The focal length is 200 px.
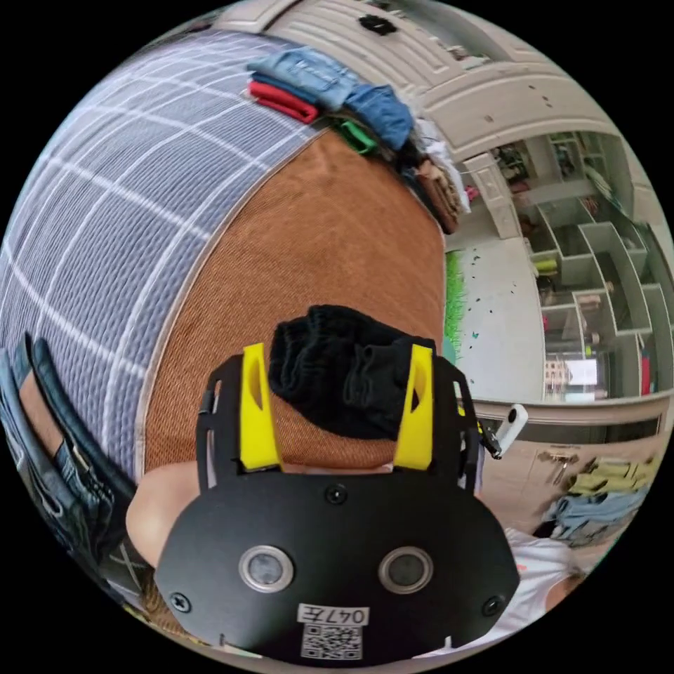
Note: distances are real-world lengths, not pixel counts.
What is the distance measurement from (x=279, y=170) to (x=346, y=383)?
1.563ft

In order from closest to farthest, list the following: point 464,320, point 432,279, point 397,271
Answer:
point 397,271 → point 432,279 → point 464,320

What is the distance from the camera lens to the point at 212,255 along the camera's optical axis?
0.824ft

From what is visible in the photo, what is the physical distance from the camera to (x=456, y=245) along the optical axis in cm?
187.4

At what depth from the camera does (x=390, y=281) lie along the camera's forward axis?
525mm

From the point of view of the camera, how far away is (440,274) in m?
0.76

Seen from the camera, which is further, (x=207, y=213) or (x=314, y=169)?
(x=314, y=169)

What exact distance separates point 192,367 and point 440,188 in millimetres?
1029

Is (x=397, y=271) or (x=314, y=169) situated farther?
(x=397, y=271)

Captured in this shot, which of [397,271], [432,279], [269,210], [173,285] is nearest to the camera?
[173,285]

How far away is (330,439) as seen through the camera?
35.9 cm

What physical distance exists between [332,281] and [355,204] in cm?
27.0

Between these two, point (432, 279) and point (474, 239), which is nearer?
point (432, 279)

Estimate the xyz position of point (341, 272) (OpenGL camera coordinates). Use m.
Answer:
(0.007, 0.154, -0.417)

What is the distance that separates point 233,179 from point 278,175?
0.11 metres

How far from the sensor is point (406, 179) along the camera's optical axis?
634 mm

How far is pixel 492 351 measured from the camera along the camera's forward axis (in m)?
1.34

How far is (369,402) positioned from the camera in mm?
307

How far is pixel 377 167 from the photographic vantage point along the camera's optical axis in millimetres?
551

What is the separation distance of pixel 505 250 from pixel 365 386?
2178mm

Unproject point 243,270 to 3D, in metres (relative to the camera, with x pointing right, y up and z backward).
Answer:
(-0.154, 0.116, -0.287)

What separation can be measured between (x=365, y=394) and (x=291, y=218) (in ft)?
1.20

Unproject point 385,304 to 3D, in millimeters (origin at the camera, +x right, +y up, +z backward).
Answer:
(125, 99, -503)
